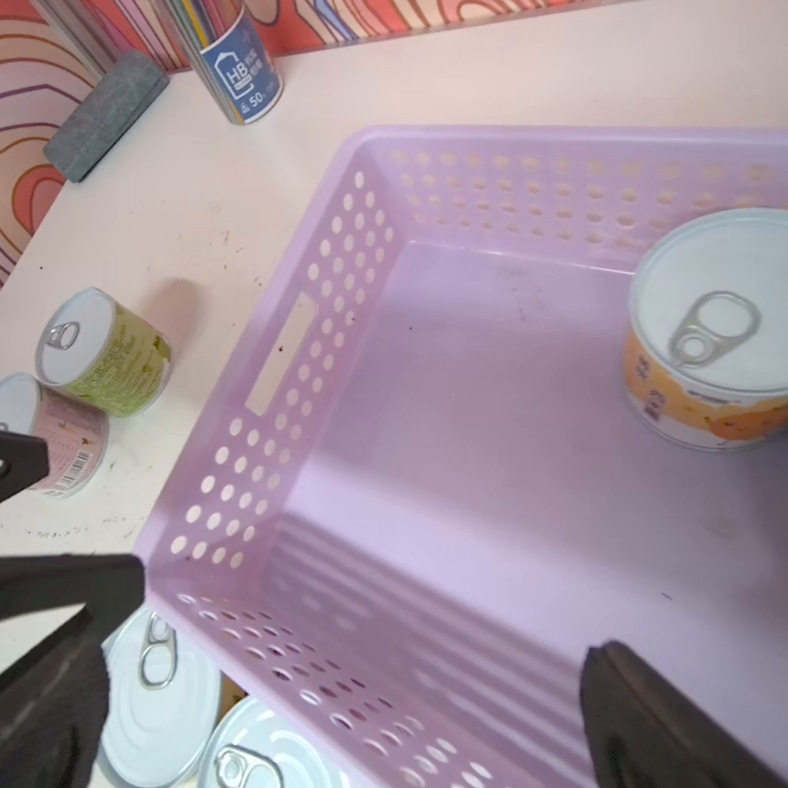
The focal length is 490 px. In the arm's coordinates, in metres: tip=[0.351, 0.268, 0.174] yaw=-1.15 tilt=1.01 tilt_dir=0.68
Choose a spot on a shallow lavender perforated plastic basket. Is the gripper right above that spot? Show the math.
Shallow lavender perforated plastic basket: at (427, 515)
Where the gripper would land: (488, 675)
Error right in the image: about -0.024 m
Error up in the image: about 0.071 m
Image right, in the arm's axes = (cos(yaw), sin(yaw)) = (cos(-1.15), sin(-1.15)) = (0.408, -0.913)
Image up, in the arm's axes = (-sin(yaw), cos(yaw)) = (0.913, 0.408)
Move = error right * image right + error up * image up = -0.024 * (0.408, -0.913) + 0.071 * (0.913, 0.408) = (0.055, 0.051) m
New position = tip + move = (0.351, 0.268) + (0.055, 0.051) = (0.406, 0.319) m
Length of the move = sqrt(0.055^2 + 0.051^2) = 0.075 m
Lined up (within 0.02 m)? 0.075 >= 0.02, so no
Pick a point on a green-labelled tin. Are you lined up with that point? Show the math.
Green-labelled tin: at (105, 357)
Where the gripper would land: (488, 675)
Error right in the image: about -0.235 m
Error up in the image: about 0.182 m
Image right, in the arm's axes = (cos(yaw), sin(yaw)) = (cos(-1.15), sin(-1.15)) = (0.408, -0.913)
Image up, in the arm's axes = (-sin(yaw), cos(yaw)) = (0.913, 0.408)
Move = error right * image right + error up * image up = -0.235 * (0.408, -0.913) + 0.182 * (0.913, 0.408) = (0.070, 0.289) m
New position = tip + move = (0.351, 0.268) + (0.070, 0.289) = (0.421, 0.557) m
Length of the move = sqrt(0.070^2 + 0.289^2) = 0.297 m
Lined up (within 0.02 m)? 0.297 >= 0.02, so no
